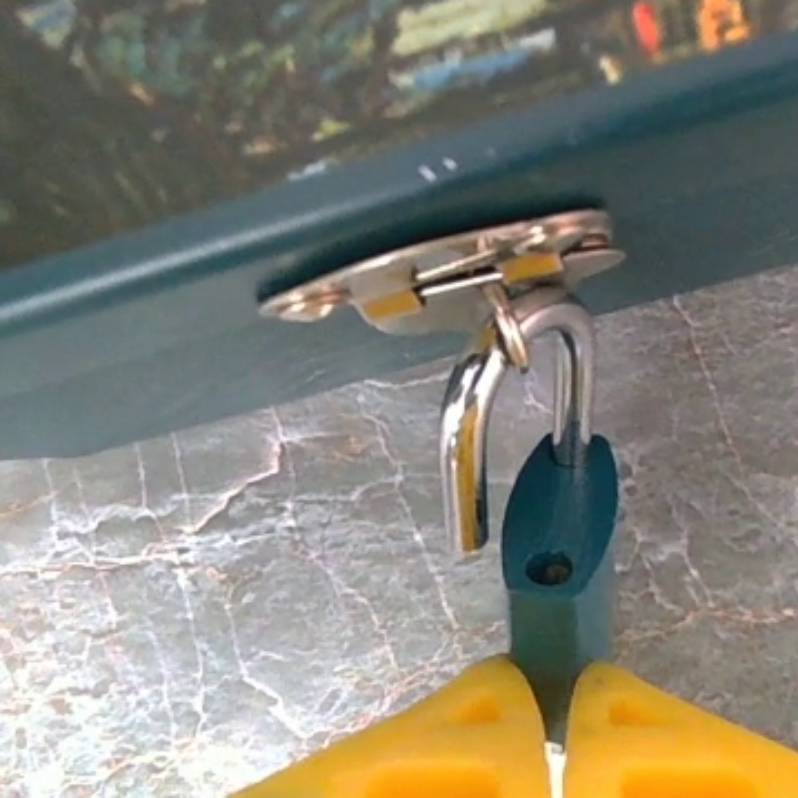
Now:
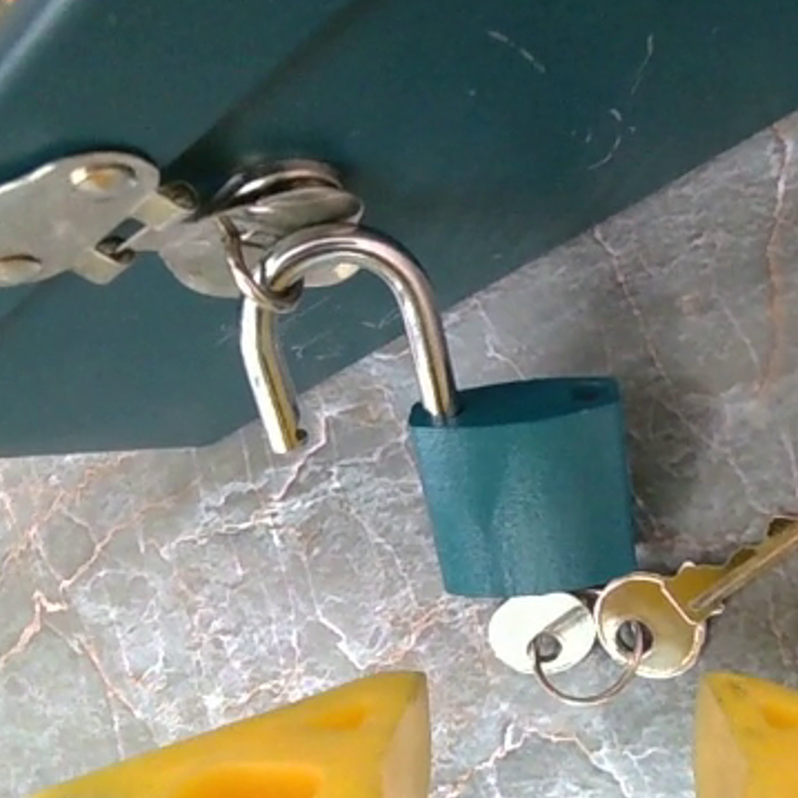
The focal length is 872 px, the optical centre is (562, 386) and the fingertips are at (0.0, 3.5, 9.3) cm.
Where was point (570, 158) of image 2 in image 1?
[753, 240]
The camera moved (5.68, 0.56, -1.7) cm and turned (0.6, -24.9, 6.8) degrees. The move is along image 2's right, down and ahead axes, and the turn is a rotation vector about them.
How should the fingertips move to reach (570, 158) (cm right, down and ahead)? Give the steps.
Match in image 1: (753, 240)
Lens distortion: small
Without the rotation = (753, 240) rotated by (-0.6, 24.9, -6.8) degrees = (1198, 166)
Parallax in x = 1198 - 570 = 628 px
Pixels from centre = 1198 - 562 = 636 px
Depth = (focal length · move right - pixels from centre · move ahead) / parallax = (872 · 5.68 - 636 · (-1.7)) / 628 = (4952.96 - (-1081.2)) / 628 = 6034.16 / 628 = 9.6 cm
Right of the camera = (x - centre x) · depth / focal length = (570 - 562) · 9.6 / 872 = 0.1 cm
Down from the camera = (y - centre y) · depth / focal length = (158 - 386) · 9.6 / 872 = -2.5 cm
Offset = (right, down, depth) - fingertips = (0.1, -2.5, 9.6) - (0.0, 3.5, 9.3) = (0.1, -6.0, 0.3) cm
If I closed now, would that point be between the fingertips? no
